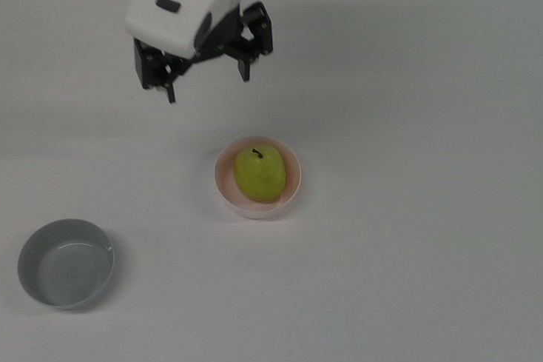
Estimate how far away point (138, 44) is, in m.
0.665
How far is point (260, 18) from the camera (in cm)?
68.3
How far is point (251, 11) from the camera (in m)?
0.686
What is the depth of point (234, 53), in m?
0.704
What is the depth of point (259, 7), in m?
0.687
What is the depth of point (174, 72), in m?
0.694
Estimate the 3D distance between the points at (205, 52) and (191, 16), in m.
0.137
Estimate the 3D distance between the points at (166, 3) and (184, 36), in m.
0.033
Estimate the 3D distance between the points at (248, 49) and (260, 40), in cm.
2.0
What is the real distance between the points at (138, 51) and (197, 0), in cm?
13.7
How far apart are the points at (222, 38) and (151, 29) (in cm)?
10.1
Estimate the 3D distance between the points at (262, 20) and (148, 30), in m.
0.161
